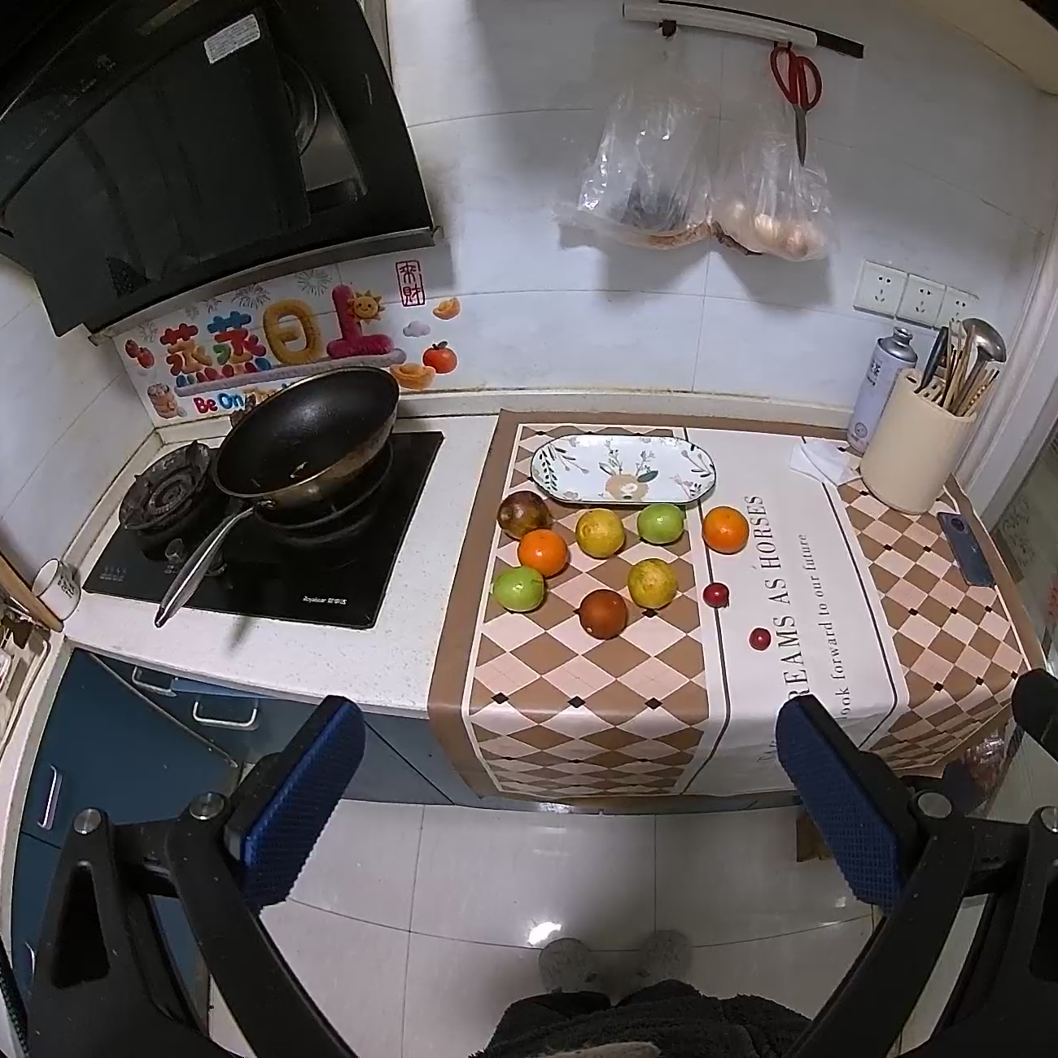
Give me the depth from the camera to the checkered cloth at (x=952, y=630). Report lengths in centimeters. approx. 55.0 cm
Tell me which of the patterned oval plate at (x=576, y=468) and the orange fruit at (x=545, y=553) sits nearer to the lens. the orange fruit
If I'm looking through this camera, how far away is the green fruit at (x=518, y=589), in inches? approx. 22.8 in
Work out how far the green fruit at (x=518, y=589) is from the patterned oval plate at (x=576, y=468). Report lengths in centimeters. approx. 26.1 cm
